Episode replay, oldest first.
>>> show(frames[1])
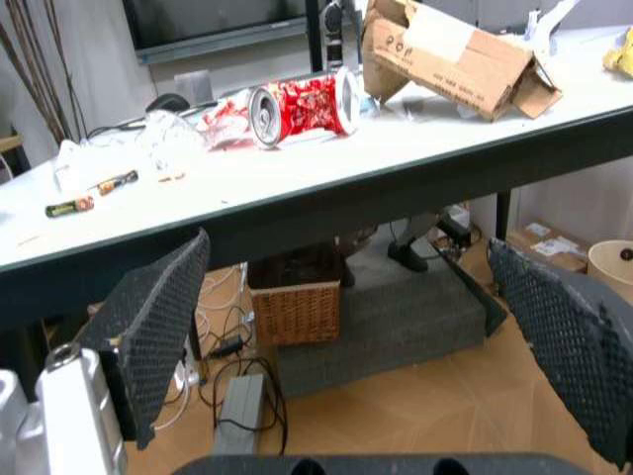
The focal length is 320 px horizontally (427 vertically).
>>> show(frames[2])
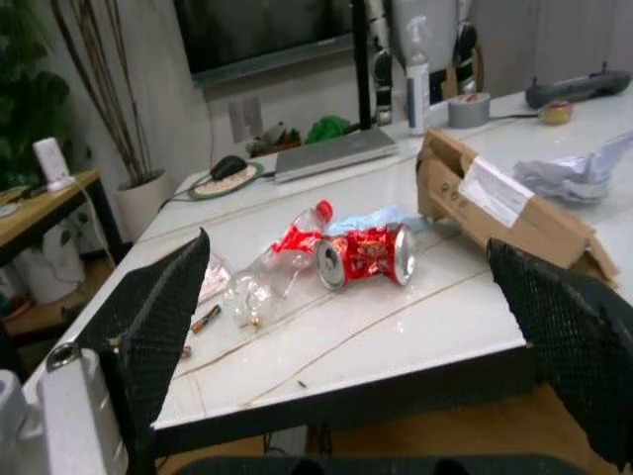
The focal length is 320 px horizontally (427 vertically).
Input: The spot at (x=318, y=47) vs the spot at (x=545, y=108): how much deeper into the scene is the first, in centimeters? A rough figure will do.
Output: 163 centimeters
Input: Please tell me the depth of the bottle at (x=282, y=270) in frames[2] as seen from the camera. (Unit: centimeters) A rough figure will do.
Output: 45 centimeters
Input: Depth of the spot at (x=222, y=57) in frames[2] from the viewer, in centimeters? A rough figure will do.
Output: 235 centimeters
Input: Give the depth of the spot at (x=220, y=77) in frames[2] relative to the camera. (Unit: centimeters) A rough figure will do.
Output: 238 centimeters
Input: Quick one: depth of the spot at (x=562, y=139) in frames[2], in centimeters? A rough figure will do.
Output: 66 centimeters
